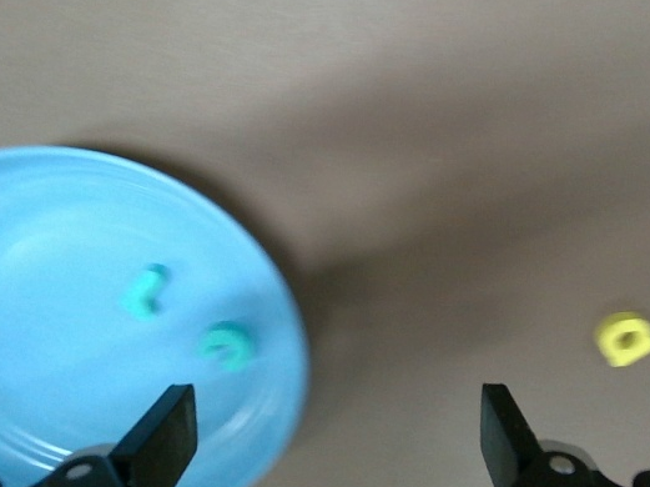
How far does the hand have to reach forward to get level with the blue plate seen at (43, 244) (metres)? 0.06 metres
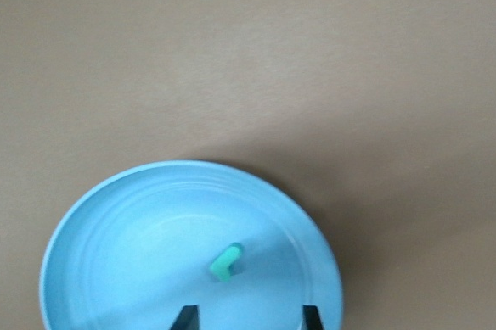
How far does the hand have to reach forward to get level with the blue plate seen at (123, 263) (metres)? 0.06 metres
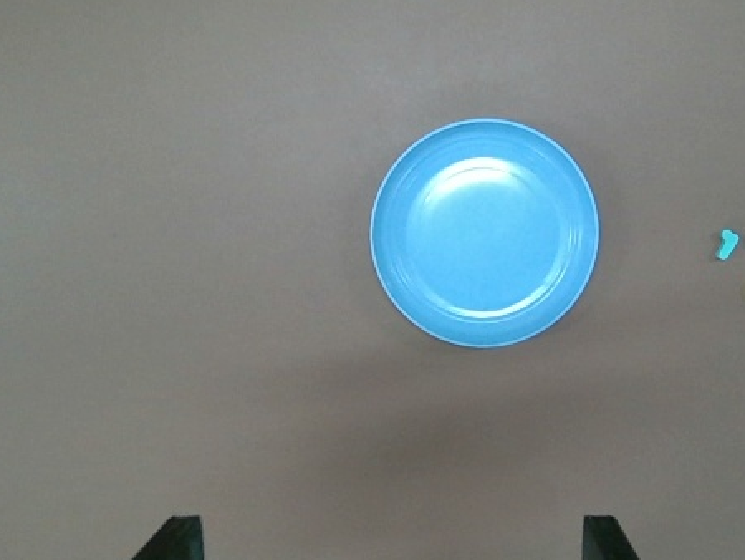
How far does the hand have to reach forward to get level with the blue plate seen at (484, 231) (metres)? 0.41 metres
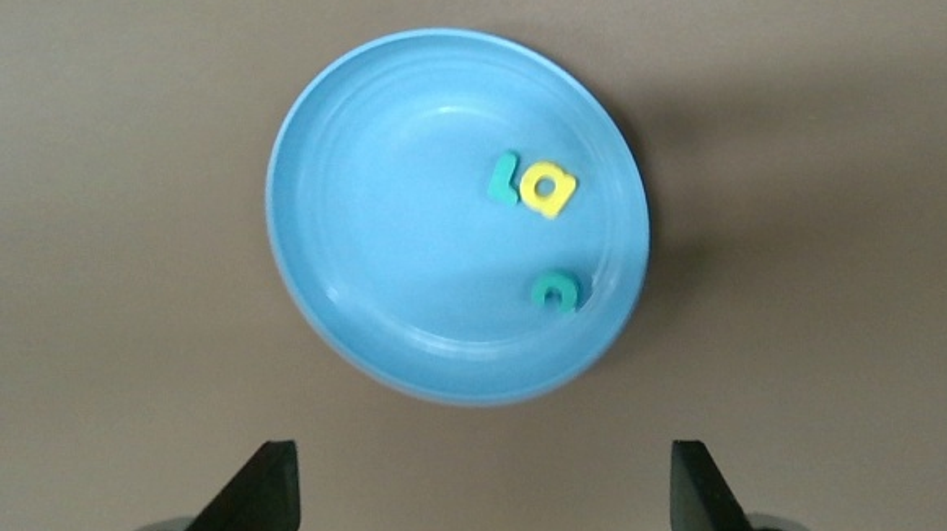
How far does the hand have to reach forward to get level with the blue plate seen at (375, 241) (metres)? 0.18 metres
